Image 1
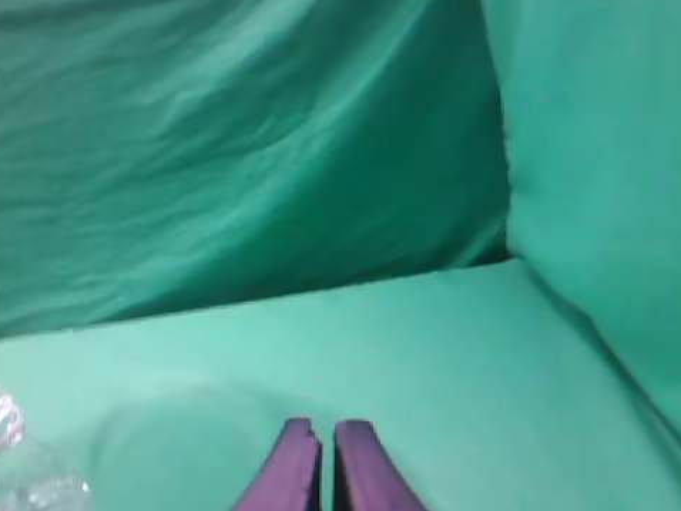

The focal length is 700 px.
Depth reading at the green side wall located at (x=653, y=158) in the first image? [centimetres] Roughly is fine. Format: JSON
{"answer_cm": 38}
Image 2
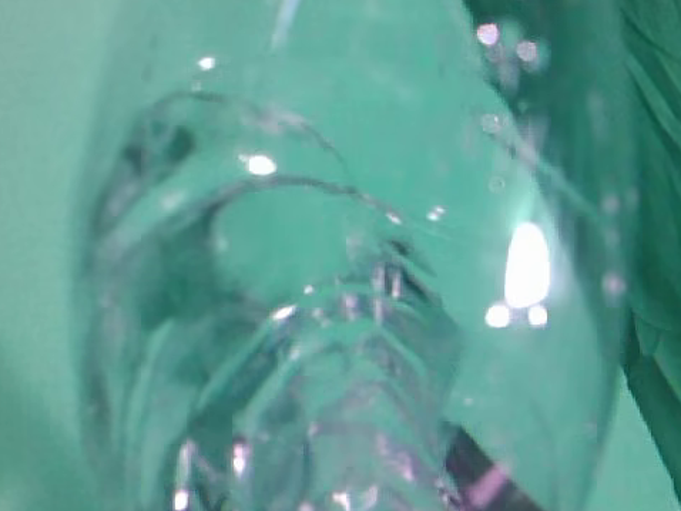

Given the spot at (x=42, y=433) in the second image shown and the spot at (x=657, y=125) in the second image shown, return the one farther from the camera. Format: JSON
{"answer": "spot at (x=657, y=125) in the second image shown"}
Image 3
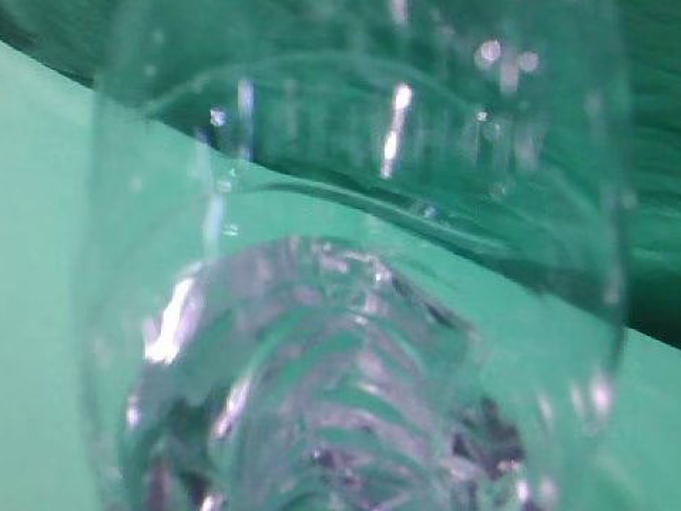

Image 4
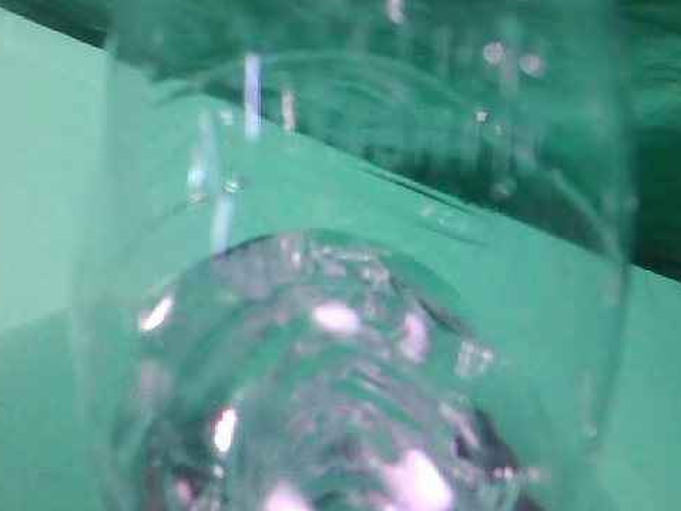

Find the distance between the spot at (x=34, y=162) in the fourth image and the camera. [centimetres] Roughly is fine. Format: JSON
{"answer_cm": 48}
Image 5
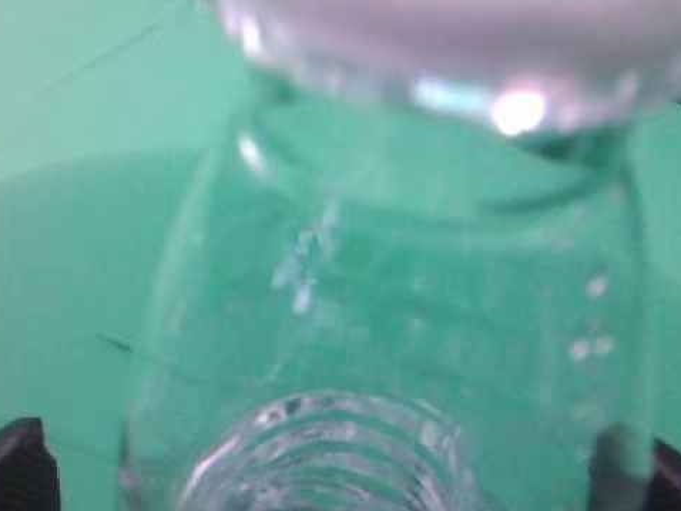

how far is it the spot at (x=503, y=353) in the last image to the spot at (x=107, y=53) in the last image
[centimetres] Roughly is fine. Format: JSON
{"answer_cm": 33}
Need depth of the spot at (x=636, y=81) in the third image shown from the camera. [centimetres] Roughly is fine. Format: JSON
{"answer_cm": 46}
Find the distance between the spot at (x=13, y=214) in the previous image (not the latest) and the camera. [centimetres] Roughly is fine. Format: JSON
{"answer_cm": 44}
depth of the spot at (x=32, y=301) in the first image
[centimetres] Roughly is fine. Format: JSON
{"answer_cm": 72}
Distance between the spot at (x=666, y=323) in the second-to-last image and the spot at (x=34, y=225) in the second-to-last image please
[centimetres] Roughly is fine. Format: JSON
{"answer_cm": 40}
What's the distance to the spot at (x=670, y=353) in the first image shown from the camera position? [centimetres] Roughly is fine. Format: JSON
{"answer_cm": 42}
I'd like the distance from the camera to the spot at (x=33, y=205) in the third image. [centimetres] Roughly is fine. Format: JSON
{"answer_cm": 54}
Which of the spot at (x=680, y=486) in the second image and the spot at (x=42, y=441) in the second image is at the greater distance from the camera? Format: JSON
{"answer": "spot at (x=680, y=486) in the second image"}
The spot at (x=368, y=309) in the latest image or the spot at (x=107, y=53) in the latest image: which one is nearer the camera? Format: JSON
{"answer": "spot at (x=368, y=309) in the latest image"}
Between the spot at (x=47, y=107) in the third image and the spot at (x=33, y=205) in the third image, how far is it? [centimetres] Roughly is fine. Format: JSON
{"answer_cm": 15}
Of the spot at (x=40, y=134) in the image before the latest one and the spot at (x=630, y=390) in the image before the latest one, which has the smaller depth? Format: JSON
{"answer": "spot at (x=630, y=390) in the image before the latest one"}
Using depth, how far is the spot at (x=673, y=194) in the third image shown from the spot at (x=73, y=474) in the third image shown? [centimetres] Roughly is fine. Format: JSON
{"answer_cm": 42}
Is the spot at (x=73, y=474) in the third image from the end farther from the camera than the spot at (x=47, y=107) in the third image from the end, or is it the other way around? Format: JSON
{"answer": "spot at (x=47, y=107) in the third image from the end"}
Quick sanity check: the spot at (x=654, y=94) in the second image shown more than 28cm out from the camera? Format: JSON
{"answer": true}
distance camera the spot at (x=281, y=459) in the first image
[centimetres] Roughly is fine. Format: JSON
{"answer_cm": 10}
